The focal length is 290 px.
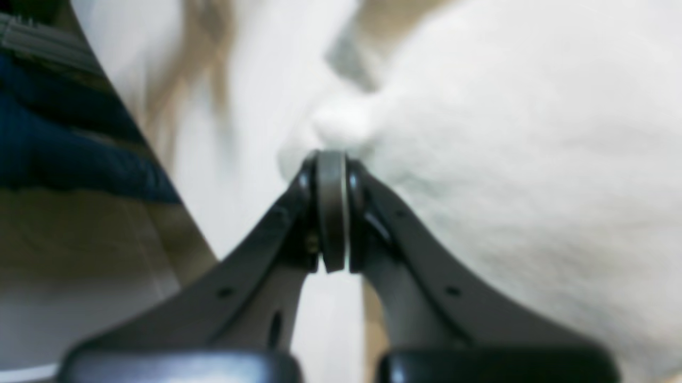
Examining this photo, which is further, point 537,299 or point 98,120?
point 98,120

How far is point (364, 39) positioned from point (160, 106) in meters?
0.211

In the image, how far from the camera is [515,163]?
0.127 m

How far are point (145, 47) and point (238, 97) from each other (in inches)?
6.37

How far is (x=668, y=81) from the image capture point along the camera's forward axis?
10.1cm

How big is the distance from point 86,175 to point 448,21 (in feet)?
2.929

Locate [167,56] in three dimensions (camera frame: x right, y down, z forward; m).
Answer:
(-0.163, -0.127, 0.272)

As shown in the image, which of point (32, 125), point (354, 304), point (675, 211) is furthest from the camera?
point (32, 125)

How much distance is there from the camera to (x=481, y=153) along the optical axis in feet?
0.439

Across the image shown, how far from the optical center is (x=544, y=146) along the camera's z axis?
121 mm

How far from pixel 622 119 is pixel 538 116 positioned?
27 millimetres

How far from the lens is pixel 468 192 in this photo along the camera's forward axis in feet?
0.445

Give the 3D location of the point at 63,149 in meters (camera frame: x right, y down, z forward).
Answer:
(-0.645, -0.098, 0.668)

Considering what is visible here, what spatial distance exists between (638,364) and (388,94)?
0.492 feet

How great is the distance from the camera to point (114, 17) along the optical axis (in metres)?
0.334

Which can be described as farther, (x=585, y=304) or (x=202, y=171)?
(x=202, y=171)

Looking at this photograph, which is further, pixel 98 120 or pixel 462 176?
pixel 98 120

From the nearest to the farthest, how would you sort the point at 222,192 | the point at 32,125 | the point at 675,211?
the point at 675,211 < the point at 222,192 < the point at 32,125

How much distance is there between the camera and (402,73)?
15.5 cm

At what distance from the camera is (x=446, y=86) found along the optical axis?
0.143 metres

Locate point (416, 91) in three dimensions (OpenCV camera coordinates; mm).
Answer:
(39, -52, 150)

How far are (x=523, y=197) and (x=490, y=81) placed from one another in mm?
54

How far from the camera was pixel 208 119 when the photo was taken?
0.772 ft
